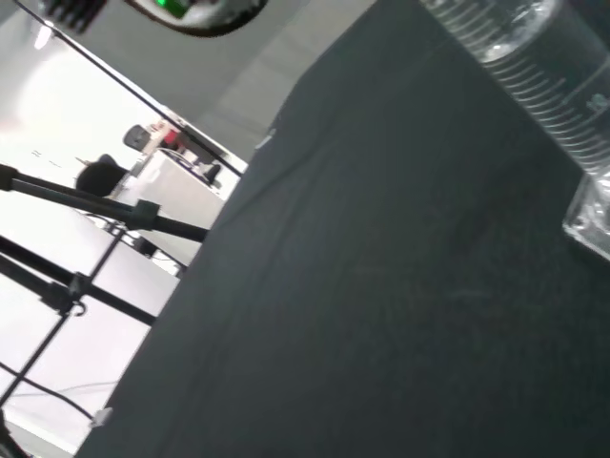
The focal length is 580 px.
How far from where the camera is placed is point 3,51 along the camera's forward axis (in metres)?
7.100

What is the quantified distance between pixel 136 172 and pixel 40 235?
573mm

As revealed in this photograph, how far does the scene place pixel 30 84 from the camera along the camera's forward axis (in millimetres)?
7217

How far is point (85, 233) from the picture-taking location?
92.90 inches

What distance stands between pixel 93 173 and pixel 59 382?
4.321 ft

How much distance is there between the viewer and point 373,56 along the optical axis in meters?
0.611

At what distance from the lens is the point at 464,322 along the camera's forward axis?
0.730 feet

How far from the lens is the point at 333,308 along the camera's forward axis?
1.043 feet

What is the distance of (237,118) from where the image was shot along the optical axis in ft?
7.237

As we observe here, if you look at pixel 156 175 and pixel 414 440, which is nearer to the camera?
pixel 414 440

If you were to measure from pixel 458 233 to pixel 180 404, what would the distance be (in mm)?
253

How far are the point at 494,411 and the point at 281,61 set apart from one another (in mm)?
1875

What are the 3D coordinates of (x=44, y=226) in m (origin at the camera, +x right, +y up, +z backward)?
(-1.012, 0.013, -2.258)

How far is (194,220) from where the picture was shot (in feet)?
8.792

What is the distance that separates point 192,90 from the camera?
214.0 centimetres

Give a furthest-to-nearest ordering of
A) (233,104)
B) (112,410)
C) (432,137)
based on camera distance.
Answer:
(233,104) → (112,410) → (432,137)

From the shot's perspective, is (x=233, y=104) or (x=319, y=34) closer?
(x=319, y=34)

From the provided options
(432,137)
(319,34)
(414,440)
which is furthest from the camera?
(319,34)

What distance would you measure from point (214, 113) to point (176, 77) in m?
0.190

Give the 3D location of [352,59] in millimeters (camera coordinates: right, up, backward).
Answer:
(52, 199, -683)

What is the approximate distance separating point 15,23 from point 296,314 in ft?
26.536

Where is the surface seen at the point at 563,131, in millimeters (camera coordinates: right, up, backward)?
(73, 28, -168)

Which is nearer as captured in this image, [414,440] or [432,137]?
[414,440]
